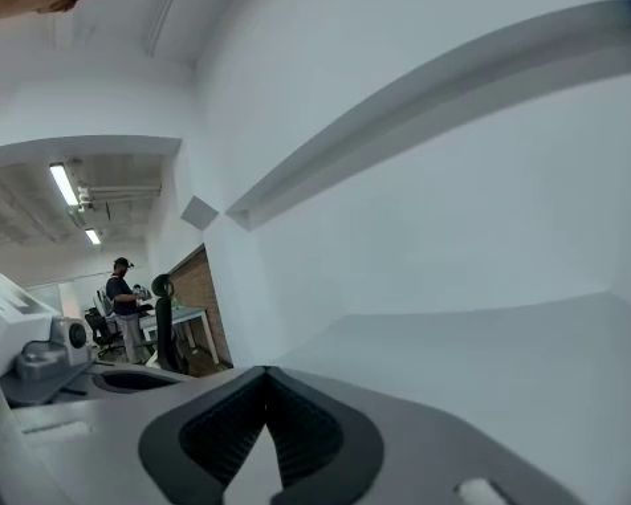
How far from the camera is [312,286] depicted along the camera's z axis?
100.8 centimetres

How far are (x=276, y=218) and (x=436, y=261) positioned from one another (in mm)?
803

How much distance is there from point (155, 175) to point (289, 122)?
3193 mm

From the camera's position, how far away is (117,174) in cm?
212.1

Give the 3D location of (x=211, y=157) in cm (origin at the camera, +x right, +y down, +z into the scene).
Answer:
(-69.3, -68.1, 120.6)

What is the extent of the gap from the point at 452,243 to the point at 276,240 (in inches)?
33.19

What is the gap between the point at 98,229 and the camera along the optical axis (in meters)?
2.94

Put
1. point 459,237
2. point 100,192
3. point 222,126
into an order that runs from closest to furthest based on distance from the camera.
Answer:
point 459,237
point 222,126
point 100,192

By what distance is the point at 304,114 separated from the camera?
70.4 centimetres

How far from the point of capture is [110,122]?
756 millimetres

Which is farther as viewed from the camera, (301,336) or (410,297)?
(301,336)

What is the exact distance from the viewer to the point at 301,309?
1074 millimetres

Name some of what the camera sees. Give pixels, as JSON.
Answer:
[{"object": "person", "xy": [123, 296]}]

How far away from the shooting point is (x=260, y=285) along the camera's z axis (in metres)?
1.27

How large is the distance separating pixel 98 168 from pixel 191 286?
2.37m

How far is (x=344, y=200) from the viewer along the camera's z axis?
2.734 ft

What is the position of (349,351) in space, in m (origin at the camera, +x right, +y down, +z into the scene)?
(0.106, 0.285, 0.548)

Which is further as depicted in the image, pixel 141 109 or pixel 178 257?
pixel 178 257
